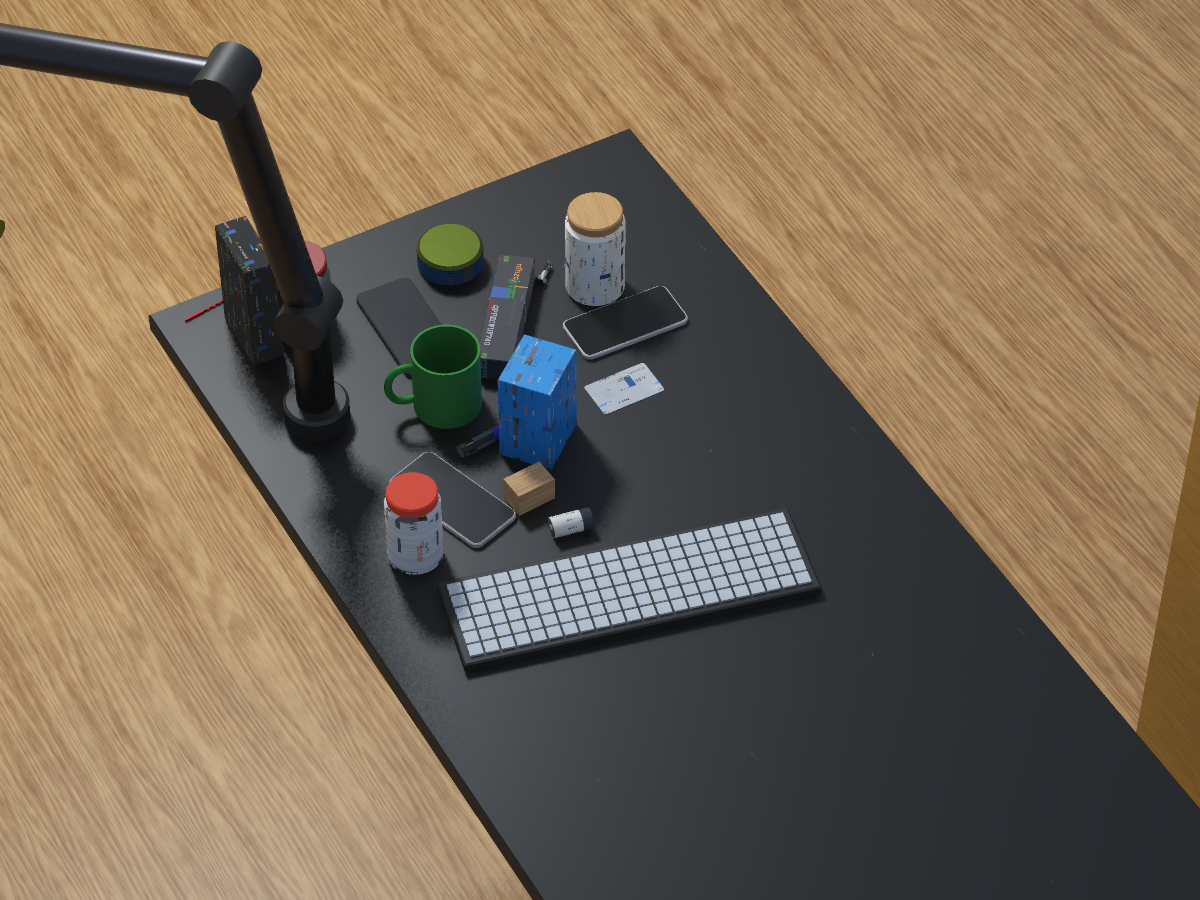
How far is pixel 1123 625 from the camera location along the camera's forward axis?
533.9 cm

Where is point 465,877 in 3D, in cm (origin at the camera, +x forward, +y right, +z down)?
(503.0, -19.0, 60.5)

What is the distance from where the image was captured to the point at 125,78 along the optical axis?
13.193ft

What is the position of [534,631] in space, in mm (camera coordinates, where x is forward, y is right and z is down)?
(4137, -76, 211)

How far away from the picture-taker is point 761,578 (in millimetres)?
4195

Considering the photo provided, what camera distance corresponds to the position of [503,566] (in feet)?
13.86

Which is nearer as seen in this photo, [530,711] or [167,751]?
[530,711]

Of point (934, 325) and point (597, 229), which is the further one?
point (934, 325)

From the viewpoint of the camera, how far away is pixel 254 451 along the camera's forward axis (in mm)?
4347

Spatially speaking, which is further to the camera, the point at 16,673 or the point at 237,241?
the point at 16,673

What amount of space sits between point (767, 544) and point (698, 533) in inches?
3.29

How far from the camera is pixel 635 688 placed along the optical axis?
4.10 meters

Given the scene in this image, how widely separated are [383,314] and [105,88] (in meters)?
1.80

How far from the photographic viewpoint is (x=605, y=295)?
449.5 cm

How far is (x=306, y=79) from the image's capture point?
242.01 inches

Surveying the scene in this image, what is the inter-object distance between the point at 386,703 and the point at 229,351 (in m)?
0.94

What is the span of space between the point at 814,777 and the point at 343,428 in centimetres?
76.5

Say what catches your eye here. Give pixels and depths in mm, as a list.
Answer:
- box (537, 401): 4244 mm
